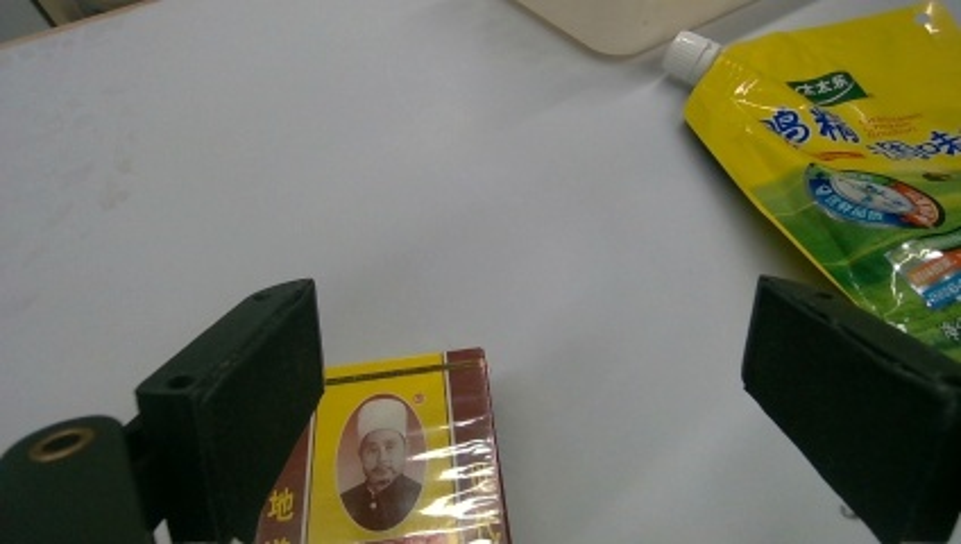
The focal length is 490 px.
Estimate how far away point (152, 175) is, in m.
0.222
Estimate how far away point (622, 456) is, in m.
0.141
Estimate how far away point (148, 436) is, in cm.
6.0
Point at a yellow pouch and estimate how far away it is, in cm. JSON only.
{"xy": [821, 112], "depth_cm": 21.2}
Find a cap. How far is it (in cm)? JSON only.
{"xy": [692, 51], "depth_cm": 22.7}
